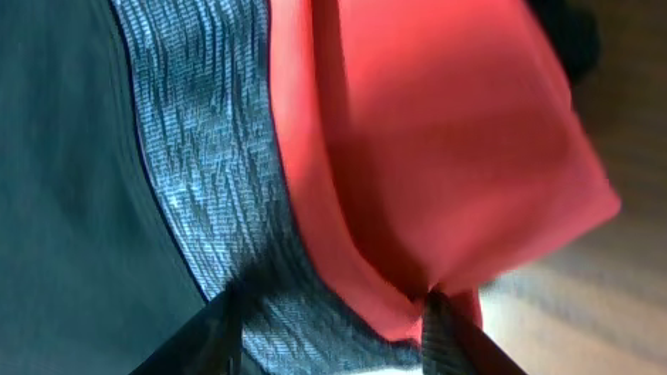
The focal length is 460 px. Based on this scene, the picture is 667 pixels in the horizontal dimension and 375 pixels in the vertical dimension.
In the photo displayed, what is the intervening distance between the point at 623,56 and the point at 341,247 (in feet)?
0.241

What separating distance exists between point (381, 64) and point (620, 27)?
49mm

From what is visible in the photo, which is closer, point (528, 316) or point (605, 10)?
point (605, 10)

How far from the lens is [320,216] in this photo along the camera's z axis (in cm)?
11.2

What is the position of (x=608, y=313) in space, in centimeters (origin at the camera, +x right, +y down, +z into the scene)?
(6.5, 2.9, 11.0)

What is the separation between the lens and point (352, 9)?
0.100m

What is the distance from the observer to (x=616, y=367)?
0.114m

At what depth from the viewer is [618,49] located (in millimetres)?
91

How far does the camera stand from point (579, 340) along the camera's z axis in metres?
0.114

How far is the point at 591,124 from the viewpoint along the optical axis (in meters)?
0.097

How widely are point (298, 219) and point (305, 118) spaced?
0.024 metres

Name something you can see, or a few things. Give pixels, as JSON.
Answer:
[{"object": "waistband", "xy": [202, 120]}, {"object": "smooth red strip", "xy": [422, 120]}]

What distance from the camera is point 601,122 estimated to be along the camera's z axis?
0.315 feet

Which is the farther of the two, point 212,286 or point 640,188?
point 212,286

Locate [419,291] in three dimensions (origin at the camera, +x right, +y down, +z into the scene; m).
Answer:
(0.022, 0.026, 0.118)

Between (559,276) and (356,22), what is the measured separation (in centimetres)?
7.6

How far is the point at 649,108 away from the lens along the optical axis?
0.092 m
